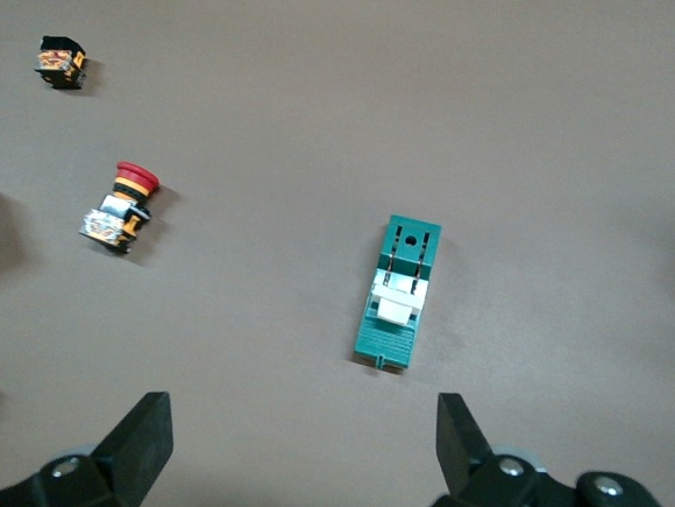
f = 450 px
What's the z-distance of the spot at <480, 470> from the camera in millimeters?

107

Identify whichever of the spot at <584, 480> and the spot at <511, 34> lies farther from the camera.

spot at <511, 34>

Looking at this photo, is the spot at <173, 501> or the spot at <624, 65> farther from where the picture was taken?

spot at <624, 65>

